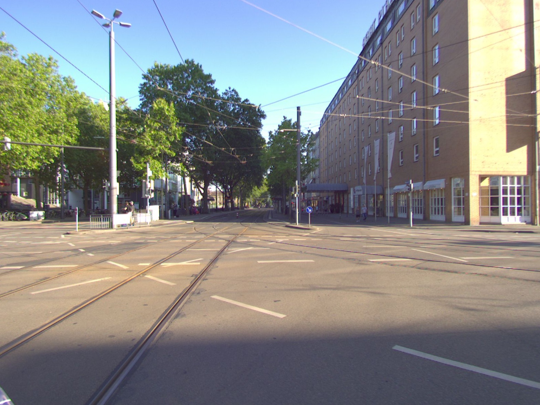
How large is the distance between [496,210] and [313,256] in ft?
101

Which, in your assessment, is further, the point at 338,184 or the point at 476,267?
the point at 338,184

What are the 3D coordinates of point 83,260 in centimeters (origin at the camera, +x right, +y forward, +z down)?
(-546, 974, 166)

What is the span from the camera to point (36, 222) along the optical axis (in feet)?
119

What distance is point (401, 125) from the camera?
40.1 m

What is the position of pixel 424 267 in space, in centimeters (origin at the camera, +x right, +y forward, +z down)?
(383, 881, 156)

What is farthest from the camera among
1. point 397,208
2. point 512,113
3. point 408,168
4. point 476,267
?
point 397,208

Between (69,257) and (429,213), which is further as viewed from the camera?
(429,213)

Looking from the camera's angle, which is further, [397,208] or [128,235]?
[397,208]

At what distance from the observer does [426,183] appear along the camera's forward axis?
113ft

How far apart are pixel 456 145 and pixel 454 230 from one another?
25.5 ft

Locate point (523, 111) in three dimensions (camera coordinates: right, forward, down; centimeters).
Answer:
(1988, 2833, -696)

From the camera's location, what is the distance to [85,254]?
1122 centimetres

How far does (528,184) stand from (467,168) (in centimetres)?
550

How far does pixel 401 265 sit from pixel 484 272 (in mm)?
1763

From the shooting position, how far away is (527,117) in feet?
79.3

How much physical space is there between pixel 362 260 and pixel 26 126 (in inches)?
1333

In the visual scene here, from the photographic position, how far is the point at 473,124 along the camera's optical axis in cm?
2758

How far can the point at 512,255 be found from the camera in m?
11.1

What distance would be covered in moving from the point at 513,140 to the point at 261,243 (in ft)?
80.6

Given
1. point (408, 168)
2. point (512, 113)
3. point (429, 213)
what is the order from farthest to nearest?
point (408, 168)
point (429, 213)
point (512, 113)

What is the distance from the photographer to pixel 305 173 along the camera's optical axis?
34.9 meters

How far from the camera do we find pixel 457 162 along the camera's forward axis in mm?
29264
